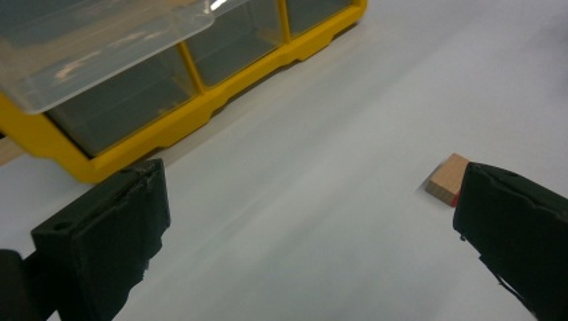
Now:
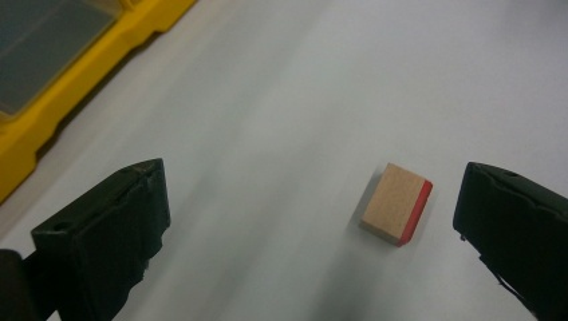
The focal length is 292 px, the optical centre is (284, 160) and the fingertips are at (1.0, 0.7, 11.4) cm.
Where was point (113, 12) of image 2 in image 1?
[276, 43]
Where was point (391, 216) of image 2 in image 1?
[452, 180]
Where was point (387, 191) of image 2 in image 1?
[450, 168]
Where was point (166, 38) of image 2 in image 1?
[302, 64]
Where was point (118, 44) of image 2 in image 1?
[274, 61]
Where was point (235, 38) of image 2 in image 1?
[350, 71]
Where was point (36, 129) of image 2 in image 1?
[219, 97]
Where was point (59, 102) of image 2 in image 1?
[234, 86]
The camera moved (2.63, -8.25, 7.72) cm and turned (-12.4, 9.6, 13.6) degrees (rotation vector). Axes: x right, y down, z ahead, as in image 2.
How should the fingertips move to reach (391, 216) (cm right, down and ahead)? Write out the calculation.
Same point in image 1: (452, 180)
Lens distortion: small
Without the rotation = (452, 180) rotated by (12.4, -9.6, -13.6) degrees = (388, 85)
Parallax in y = 85 - 216 = -131 px
Pixels from centre = 85 - 160 = -75 px
Depth = (focal length * move down - pixels from centre * move ahead) / parallax = (292 * (-8.25) - (-75) * 7.72) / (-131) = (-2409 - (-579)) / (-131) = -1830 / (-131) = 14.0 cm
Right of the camera = (x - centre x) * depth / focal length = (391 - 284) * 14.0 / 292 = 5.1 cm
Down from the camera = (y - centre y) * depth / focal length = (216 - 160) * 14.0 / 292 = 2.7 cm
Offset = (right, down, depth) - fingertips = (5.1, 2.7, 14.0) - (1.0, 0.7, 11.4) = (4.1, 2.0, 2.6) cm
Between the fingers? no
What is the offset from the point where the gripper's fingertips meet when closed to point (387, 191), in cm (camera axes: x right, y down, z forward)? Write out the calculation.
Same point in image 1: (450, 168)
Lens distortion: small
Without the rotation = (450, 168) rotated by (12.4, -9.6, -13.6) degrees = (385, 74)
Parallax in y = 74 - 191 = -117 px
Pixels from centre = 74 - 160 = -86 px
Depth = (focal length * move down - pixels from centre * move ahead) / parallax = (292 * (-8.25) - (-86) * 7.72) / (-117) = (-2409 - (-663.92)) / (-117) = -1745.08 / (-117) = 14.9 cm
Right of the camera = (x - centre x) * depth / focal length = (387 - 284) * 14.9 / 292 = 5.3 cm
Down from the camera = (y - centre y) * depth / focal length = (191 - 160) * 14.9 / 292 = 1.6 cm
Offset = (right, down, depth) - fingertips = (5.3, 1.6, 14.9) - (1.0, 0.7, 11.4) = (4.3, 0.9, 3.5) cm
Between the fingers? no
